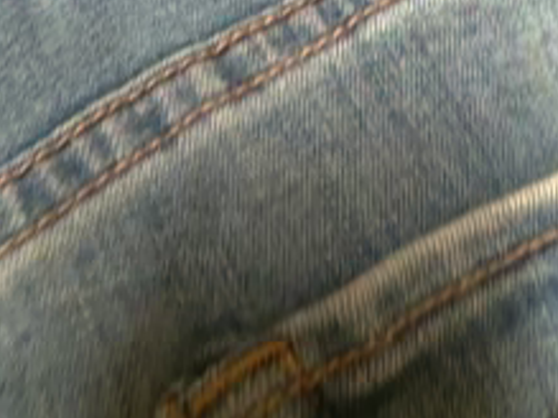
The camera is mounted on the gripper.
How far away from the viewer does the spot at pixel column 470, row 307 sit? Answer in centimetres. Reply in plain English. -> From the viewpoint of this photo, the spot at pixel column 470, row 307 is 11.3 centimetres away.
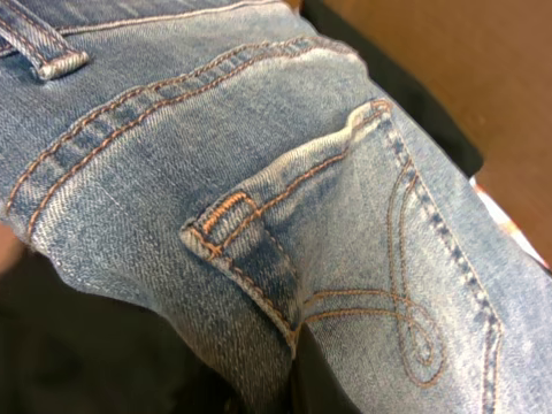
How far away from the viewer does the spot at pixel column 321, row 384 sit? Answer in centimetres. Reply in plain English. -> From the viewpoint of this photo, the spot at pixel column 321, row 384 is 6.2 centimetres away.
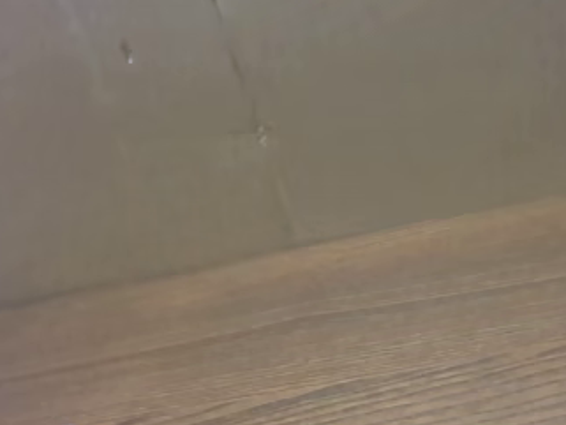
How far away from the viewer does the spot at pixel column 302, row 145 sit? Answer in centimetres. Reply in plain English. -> From the viewpoint of this photo, the spot at pixel column 302, row 145 is 60.5 centimetres away.
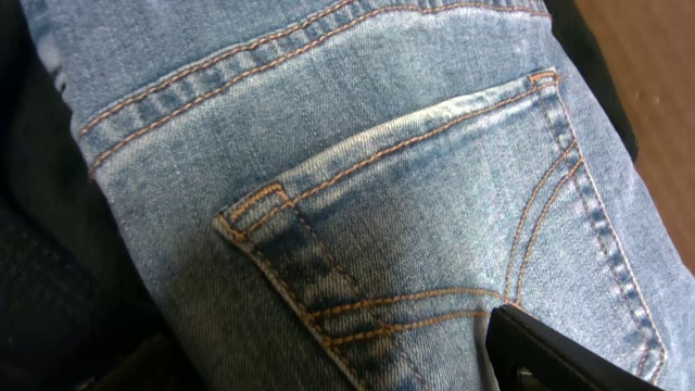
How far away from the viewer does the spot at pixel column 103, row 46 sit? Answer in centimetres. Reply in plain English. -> From the viewpoint of this photo, the spot at pixel column 103, row 46 is 8.4 centimetres away.
